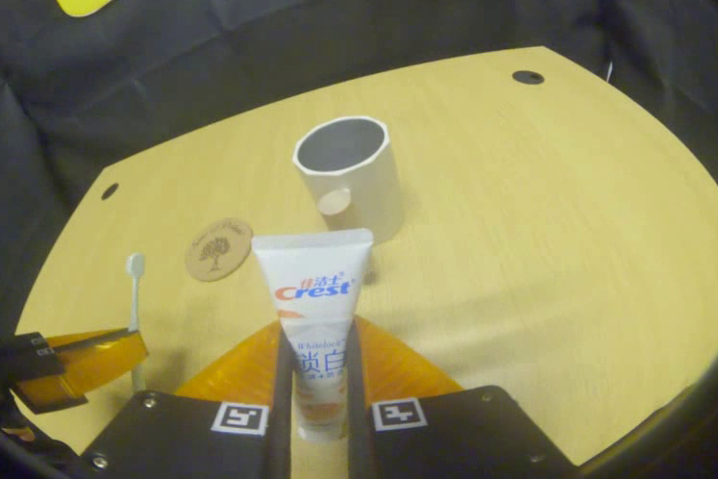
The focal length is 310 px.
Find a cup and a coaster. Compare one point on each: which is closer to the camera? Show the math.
Cup: at (349, 177), depth ≈ 20.7 cm
Coaster: at (218, 249), depth ≈ 33.3 cm
Compare the depths: 20.7 < 33.3
Closer to the camera: cup
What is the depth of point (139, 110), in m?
0.701
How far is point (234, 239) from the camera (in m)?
0.337
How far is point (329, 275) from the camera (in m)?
0.110
